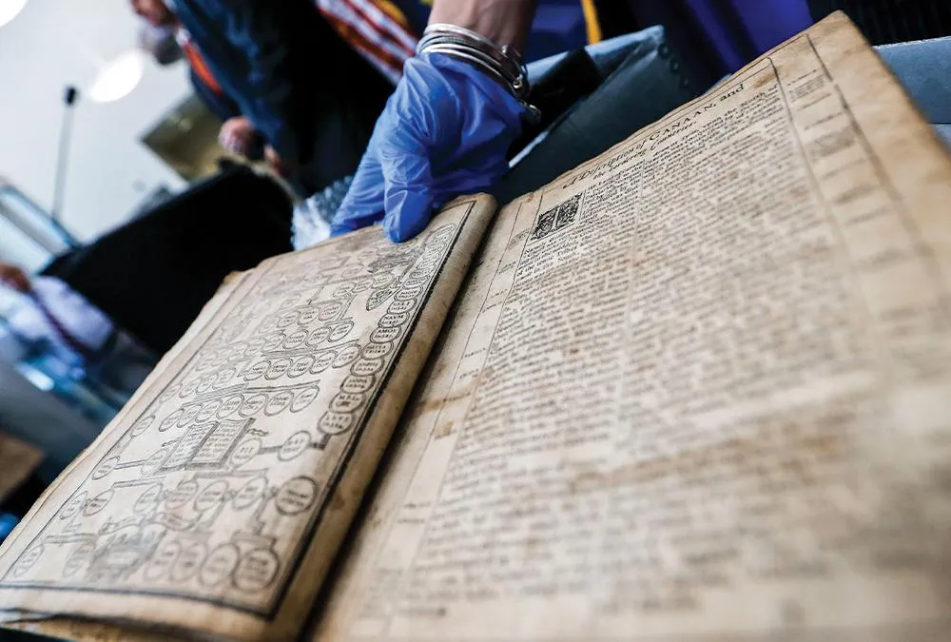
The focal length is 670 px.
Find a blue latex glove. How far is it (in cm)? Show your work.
Position in the image: (430, 146)
Edges: (335, 234), (491, 80)
Size in pixels = √((491 − 335)² + (234 − 80)²) = 219 px
Real size ≈ 13.2 cm
Distance from the camera = focal length × real size ÷ size in pixels = 670 × 13.2 ÷ 219 = 40.4 cm
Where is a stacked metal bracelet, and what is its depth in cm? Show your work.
Position in the image: (481, 57)
Edges: (427, 27), (540, 114)
Size in pixels = √((540 − 427)² + (114 − 27)²) = 143 px
Real size ≈ 8.5 cm
Distance from the camera = focal length × real size ÷ size in pixels = 670 × 8.5 ÷ 143 = 39.8 cm
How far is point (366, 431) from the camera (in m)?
0.272
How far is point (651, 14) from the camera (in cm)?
53.7
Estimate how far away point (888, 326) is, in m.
0.198
